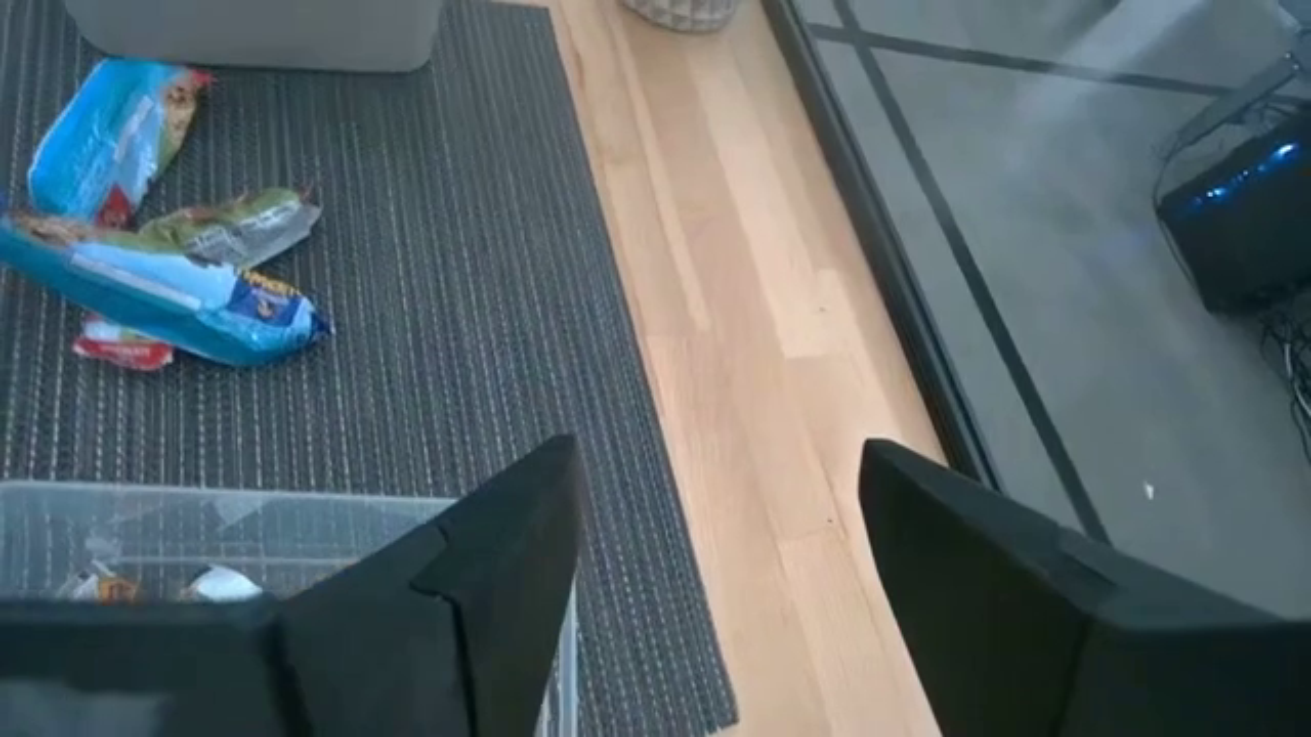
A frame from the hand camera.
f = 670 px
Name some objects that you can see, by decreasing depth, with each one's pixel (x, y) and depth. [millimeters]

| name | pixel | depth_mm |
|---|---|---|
| dark gray woven mat | [459, 258] | 377 |
| green snack bag | [246, 230] | 316 |
| blue snack bag | [99, 160] | 302 |
| blue snack bag | [226, 314] | 296 |
| red snack wrapper | [101, 338] | 282 |
| clear plastic bin | [158, 539] | 252 |

